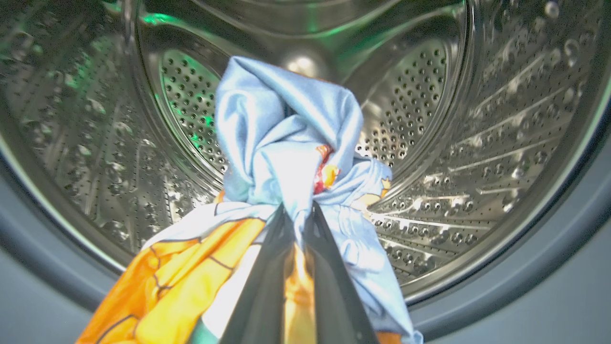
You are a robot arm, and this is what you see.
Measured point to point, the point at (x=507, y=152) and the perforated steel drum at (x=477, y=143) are 4.7 centimetres apart.
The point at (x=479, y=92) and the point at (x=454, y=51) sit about 7.2 centimetres from each other.
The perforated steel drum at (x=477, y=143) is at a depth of 33.6 centimetres.
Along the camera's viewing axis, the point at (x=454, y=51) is 34.4 centimetres out.
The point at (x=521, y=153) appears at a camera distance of 27.7 centimetres.
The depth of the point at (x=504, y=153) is 29.7 centimetres.
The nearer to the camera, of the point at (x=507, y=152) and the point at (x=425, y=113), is the point at (x=507, y=152).
